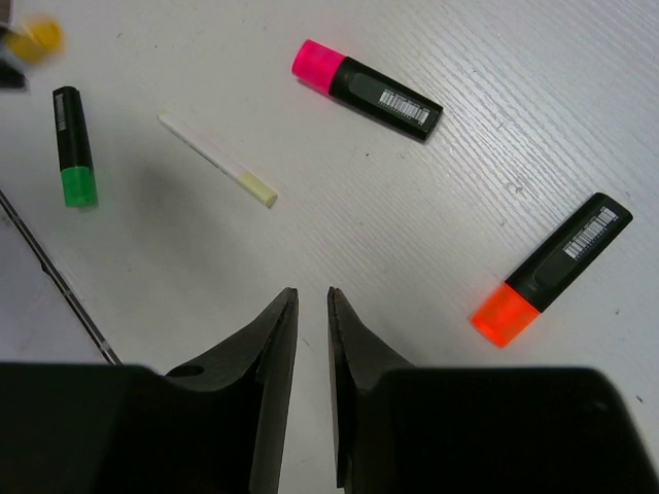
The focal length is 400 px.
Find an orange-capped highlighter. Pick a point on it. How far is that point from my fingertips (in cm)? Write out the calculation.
Where the fingertips would meet: pixel (312, 298), depth ≈ 14.9 cm
Orange-capped highlighter: pixel (536, 283), depth ≈ 23.5 cm
Ahead = object depth − fingertip depth = 23.5 − 14.9 = 8.6 cm
Right of the fingertips ≈ 12.8 cm
Down from the fingertips ≈ 0.1 cm
Distance = √(ahead² + right² + down²) = √(8.6² + 12.8² + 0.1²) = 15.4 cm
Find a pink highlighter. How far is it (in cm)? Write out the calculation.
Location: (335, 74)
Edge pixels: (296, 55), (435, 124)
Size in the image = √((435 − 296)² + (124 − 55)²) = 155 px
True size ≈ 10.6 cm
Depth = focal length × true size ÷ size in the image = 400 × 10.6 ÷ 155 = 27.4 cm
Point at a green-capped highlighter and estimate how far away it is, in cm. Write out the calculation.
Location: (76, 169)
Edge pixels: (65, 86), (81, 206)
Size in the image = √((81 − 65)² + (206 − 86)²) = 121 px
True size ≈ 10.6 cm
Depth = focal length × true size ÷ size in the image = 400 × 10.6 ÷ 121 = 35.0 cm
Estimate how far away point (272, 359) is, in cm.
8.5
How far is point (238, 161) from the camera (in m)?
0.309
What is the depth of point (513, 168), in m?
0.247
